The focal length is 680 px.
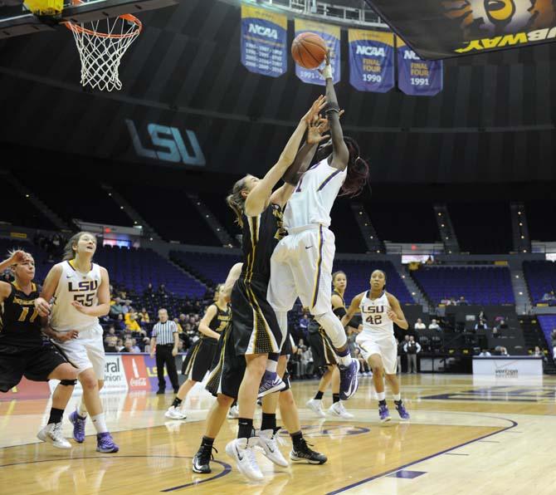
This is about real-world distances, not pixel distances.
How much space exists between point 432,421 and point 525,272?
29.3m

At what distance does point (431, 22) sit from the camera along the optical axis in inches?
391

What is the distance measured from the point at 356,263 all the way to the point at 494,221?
7.95m

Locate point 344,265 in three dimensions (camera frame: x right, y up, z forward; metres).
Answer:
(3.49, -0.93, 35.28)

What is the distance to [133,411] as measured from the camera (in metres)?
10.2

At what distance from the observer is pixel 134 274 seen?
26969 millimetres

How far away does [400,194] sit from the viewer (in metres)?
33.1

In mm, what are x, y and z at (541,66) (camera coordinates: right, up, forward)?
(10694, 7326, 27438)

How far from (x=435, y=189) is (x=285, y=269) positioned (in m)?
28.6

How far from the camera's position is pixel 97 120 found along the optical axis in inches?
1030

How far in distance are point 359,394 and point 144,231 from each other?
851 inches

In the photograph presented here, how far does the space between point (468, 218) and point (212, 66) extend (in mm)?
17295

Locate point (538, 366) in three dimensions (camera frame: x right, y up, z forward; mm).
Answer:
(8737, -3999, 22703)

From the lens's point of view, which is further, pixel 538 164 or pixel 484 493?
pixel 538 164

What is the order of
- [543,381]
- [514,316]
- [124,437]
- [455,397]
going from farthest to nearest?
[514,316]
[543,381]
[455,397]
[124,437]

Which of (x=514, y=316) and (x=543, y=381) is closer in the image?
(x=543, y=381)

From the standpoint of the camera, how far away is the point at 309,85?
2805 centimetres

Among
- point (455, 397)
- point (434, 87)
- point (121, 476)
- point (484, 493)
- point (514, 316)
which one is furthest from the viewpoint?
point (514, 316)

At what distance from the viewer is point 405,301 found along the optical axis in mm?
33188

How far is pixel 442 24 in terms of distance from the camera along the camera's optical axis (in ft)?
32.7

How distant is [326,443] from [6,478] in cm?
286

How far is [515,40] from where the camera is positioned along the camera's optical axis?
997cm

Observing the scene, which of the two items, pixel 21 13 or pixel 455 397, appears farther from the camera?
pixel 455 397
